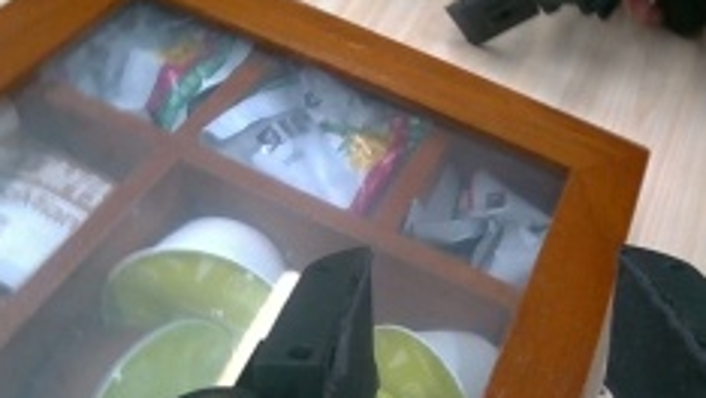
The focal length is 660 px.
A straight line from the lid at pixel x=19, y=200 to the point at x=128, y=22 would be 3.1in long.
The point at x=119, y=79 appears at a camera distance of 8.9in.
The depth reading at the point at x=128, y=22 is 9.6in.
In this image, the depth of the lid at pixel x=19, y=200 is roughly 7.7in.
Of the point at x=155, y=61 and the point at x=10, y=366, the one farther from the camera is the point at x=155, y=61.
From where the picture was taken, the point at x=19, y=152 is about 8.1in away.
